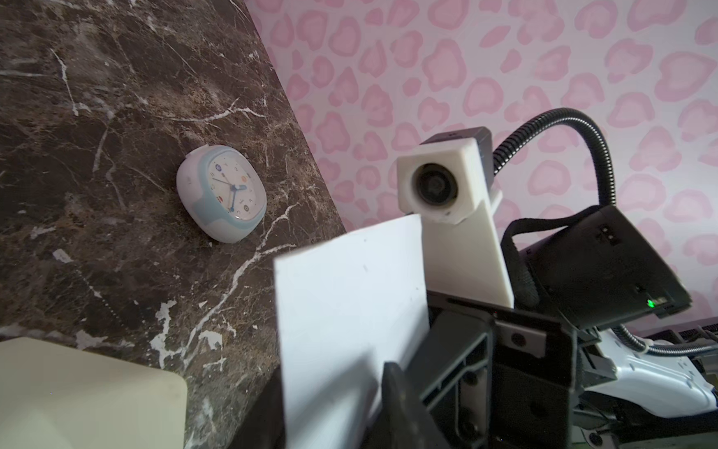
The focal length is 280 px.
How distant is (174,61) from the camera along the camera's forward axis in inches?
12.58

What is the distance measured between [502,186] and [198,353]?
1.978ft

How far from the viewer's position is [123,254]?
0.21 m

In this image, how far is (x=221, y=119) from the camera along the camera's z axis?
0.36 meters

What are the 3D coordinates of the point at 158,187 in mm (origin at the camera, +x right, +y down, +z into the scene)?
(-196, -34, 251)

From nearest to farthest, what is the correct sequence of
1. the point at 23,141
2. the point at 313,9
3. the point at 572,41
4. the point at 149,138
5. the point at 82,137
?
the point at 23,141 → the point at 82,137 → the point at 149,138 → the point at 572,41 → the point at 313,9

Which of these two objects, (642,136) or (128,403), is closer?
(128,403)

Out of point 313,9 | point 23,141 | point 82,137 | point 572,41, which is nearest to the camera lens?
point 23,141

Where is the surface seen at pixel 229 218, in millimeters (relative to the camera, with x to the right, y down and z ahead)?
(-134, -6, 274)

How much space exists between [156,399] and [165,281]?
0.09 meters

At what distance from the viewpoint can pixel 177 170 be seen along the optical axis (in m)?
0.28

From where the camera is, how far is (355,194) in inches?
26.57

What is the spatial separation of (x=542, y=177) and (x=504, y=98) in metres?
0.17

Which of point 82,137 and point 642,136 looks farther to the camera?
point 642,136

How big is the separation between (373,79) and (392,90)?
0.151 ft

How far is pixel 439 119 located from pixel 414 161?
521mm

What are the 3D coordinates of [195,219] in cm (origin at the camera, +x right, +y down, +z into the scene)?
(-16.6, -0.5, 26.6)

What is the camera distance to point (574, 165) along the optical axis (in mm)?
569

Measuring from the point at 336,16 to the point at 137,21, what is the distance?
15.69 inches

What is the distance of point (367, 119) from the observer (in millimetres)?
622

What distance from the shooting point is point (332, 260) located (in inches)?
3.00

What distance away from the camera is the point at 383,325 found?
9.7 cm

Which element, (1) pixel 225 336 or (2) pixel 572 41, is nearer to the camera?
(1) pixel 225 336
